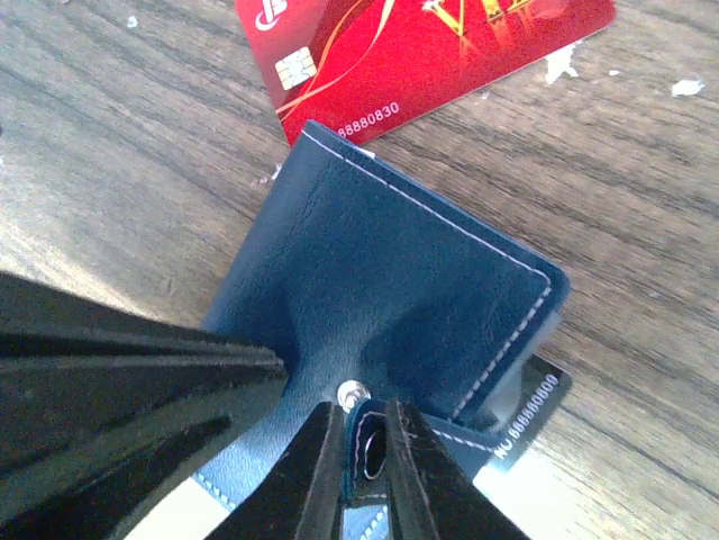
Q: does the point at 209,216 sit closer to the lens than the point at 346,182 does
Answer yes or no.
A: No.
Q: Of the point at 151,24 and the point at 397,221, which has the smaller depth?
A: The point at 397,221.
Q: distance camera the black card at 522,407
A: 0.115 metres.
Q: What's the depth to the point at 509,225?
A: 0.111 metres.
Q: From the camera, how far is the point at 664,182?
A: 0.101 metres.
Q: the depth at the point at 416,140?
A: 0.115 metres.
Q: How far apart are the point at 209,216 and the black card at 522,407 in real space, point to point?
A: 0.106 metres.
